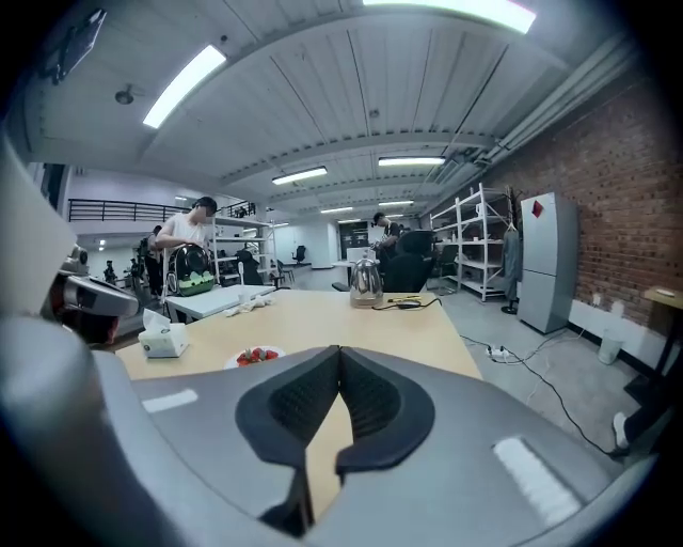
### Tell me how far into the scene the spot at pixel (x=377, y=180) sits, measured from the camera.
Roughly 156.4 inches.

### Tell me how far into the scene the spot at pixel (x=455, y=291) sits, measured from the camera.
Roughly 118.8 inches.

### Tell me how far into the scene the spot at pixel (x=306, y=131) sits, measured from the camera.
Roughly 79.8 inches.

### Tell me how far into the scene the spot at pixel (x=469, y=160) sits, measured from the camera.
Roughly 90.3 inches.

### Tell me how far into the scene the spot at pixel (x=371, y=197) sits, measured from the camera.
Roughly 187.6 inches.

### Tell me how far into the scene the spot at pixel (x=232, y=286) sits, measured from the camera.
Roughly 50.2 inches.

